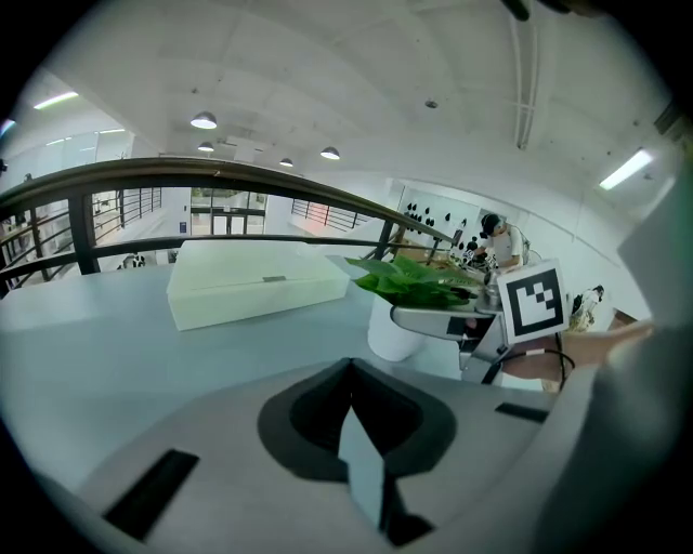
Input: Measure the straight-line distance from the dark curved railing seen at (272, 176) to point (265, 212). (Unit: metres) Tell me briefly.
Output: Around 7.77 m, point to point.
Input: Between point (443, 206) and point (457, 182), what's the distance, in metres? Answer in a sentence.
Output: They're about 1.84 m apart.
Input: depth of point (457, 182)
(Unit: metres) Tell me briefly.
Output: 2.80 m, roughly.
Input: Point (388, 339): more than 0.45 m from the lens or not? Return a boolean.
Output: False
Input: is the dark curved railing seen at (272, 176) behind point (392, 337) depth-wise
Return a boolean.
Output: True
Input: Distance, point (392, 337) to point (331, 165), in metres? Answer in a sentence.
Output: It comes to 6.15 m.
Input: Point (272, 150) to point (388, 339), how far, in metres? Tell me briefly.
Output: About 7.28 m.
